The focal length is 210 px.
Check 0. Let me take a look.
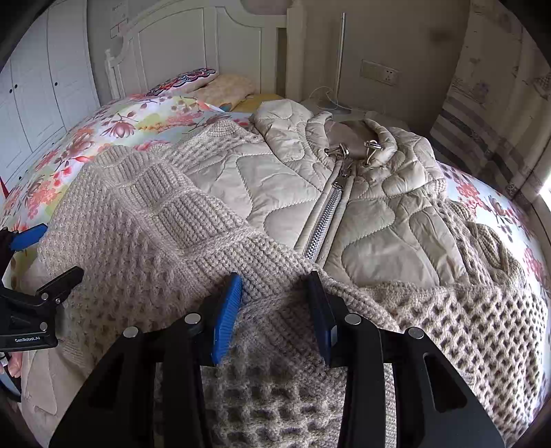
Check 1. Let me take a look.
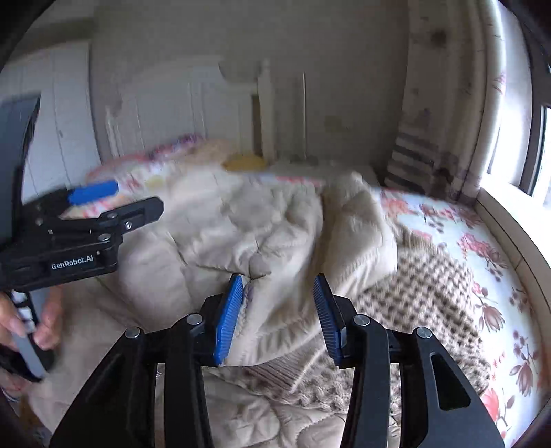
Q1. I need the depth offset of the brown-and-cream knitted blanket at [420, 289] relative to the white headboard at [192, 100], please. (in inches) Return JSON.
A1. {"value_in": -34.4}

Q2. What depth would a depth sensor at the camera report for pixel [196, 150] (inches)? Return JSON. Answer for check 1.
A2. {"value_in": 39.4}

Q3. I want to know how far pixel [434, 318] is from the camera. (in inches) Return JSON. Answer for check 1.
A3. {"value_in": 5.7}

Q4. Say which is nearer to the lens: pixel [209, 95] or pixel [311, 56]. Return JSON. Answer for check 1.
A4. {"value": "pixel [311, 56]"}

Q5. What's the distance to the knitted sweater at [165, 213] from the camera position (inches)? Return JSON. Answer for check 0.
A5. {"value_in": 6.1}

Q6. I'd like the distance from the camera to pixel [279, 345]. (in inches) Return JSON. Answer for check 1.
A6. {"value_in": 5.0}

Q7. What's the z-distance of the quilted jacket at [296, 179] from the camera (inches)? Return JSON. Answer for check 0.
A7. {"value_in": 8.2}

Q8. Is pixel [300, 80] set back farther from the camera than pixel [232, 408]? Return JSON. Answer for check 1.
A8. {"value": true}

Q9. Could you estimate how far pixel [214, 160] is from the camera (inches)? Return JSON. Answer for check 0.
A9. {"value_in": 8.4}

